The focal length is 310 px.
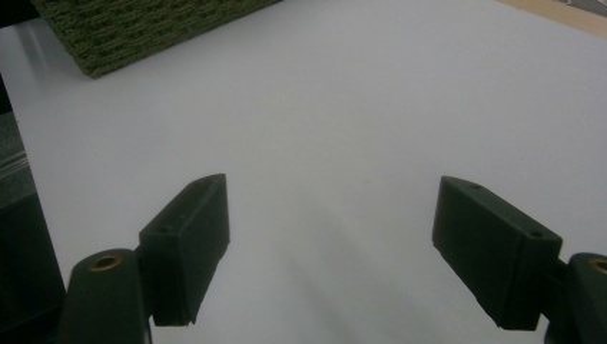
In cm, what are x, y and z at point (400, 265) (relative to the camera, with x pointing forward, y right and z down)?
(18.5, 5.8, 5.6)

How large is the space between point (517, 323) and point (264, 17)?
1.271 ft

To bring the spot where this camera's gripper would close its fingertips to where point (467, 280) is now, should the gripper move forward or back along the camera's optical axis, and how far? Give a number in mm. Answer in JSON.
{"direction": "back", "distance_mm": 28}

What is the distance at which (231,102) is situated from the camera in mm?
284

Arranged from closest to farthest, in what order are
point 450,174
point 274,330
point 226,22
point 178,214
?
point 178,214, point 274,330, point 450,174, point 226,22

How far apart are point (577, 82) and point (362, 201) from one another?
0.231 meters

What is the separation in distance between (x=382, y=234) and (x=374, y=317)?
5.1 cm

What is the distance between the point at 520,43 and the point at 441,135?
0.163m

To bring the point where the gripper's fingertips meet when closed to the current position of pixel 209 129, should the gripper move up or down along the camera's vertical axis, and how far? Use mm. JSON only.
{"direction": "up", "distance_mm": 42}

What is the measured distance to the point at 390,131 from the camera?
0.251m

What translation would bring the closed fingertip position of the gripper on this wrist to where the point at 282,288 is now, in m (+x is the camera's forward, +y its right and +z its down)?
(0.069, -0.021, 0.062)

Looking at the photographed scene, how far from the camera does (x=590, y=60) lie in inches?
11.35

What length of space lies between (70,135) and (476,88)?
1.184 ft

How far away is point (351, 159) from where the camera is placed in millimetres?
236

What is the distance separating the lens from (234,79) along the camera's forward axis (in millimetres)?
305

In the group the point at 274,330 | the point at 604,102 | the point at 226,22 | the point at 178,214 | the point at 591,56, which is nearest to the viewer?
the point at 178,214

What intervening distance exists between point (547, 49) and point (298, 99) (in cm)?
25.1

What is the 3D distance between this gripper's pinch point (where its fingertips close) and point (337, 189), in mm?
109

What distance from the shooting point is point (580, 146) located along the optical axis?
0.230 meters

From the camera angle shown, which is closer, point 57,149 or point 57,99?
point 57,149

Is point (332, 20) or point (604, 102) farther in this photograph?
point (332, 20)

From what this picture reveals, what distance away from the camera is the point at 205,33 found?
0.360 metres

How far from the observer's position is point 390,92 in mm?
279

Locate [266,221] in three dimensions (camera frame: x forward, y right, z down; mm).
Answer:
(209, -24, 33)

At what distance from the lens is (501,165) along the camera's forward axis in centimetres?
22.4

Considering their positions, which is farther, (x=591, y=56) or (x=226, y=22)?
(x=226, y=22)

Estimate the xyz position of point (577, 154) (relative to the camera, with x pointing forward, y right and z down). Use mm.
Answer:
(226, 201, -13)
